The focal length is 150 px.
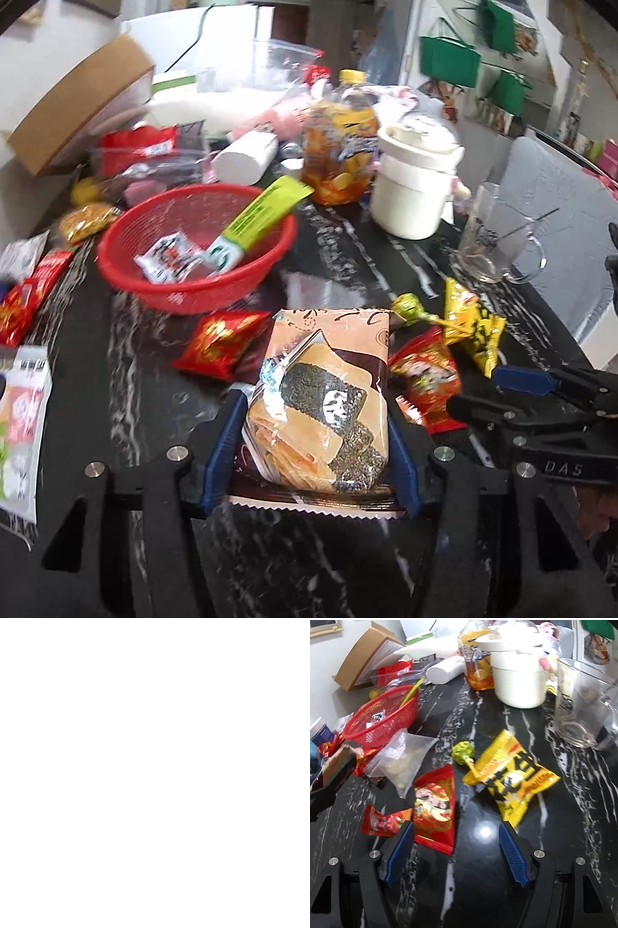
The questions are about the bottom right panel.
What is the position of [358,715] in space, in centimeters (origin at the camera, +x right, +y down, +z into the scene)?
(-24.2, -14.1, 27.2)

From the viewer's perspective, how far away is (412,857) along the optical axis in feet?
0.427

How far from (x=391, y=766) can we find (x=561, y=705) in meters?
0.227

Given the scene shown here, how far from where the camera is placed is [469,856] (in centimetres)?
12.4

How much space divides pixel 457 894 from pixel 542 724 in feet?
0.822

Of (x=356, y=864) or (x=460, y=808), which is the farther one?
(x=460, y=808)

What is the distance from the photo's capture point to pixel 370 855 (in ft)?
0.212

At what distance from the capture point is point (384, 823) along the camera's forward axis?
14.1 cm

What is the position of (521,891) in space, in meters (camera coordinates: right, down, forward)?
(0.051, 0.099, 0.095)

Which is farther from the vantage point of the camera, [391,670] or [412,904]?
[391,670]

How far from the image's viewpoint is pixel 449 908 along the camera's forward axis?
0.095m

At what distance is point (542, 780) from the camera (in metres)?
0.133

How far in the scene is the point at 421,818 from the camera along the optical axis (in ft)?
0.429

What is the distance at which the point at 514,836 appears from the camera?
92mm

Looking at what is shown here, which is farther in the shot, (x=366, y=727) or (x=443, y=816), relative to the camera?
(x=366, y=727)

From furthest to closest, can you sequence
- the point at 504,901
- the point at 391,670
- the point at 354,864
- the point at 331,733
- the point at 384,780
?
the point at 391,670, the point at 331,733, the point at 384,780, the point at 504,901, the point at 354,864

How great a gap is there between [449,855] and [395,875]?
0.230 feet

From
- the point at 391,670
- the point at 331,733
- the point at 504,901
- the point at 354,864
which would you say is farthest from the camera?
the point at 391,670

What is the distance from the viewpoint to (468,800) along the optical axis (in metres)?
0.159

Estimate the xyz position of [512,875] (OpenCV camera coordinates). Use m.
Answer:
(0.043, 0.087, 0.106)

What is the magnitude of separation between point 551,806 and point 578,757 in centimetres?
8.9

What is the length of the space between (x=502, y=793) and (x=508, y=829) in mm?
34

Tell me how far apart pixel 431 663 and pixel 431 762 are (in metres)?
0.457
